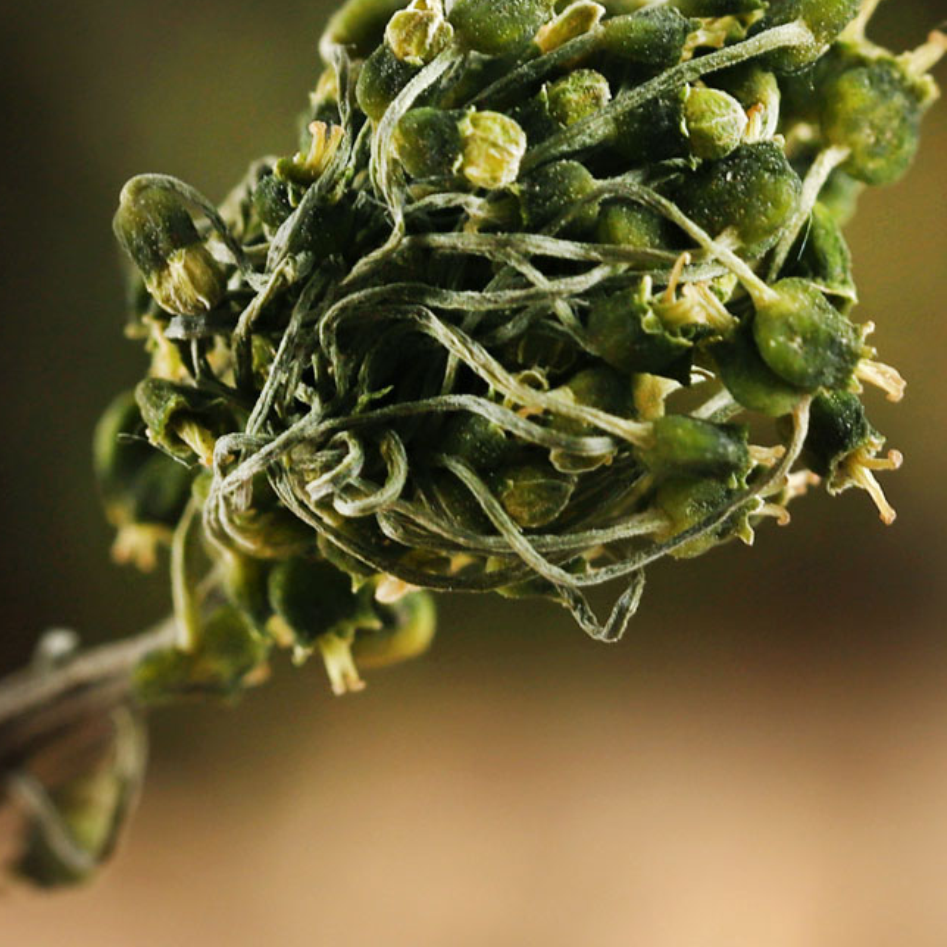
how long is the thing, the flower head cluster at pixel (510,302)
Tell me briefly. Roughly 3.6cm at its longest.
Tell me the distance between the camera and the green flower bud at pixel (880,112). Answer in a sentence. It's roughly 8.6cm from the lens.
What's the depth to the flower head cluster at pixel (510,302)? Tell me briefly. Maybe 7.4cm.
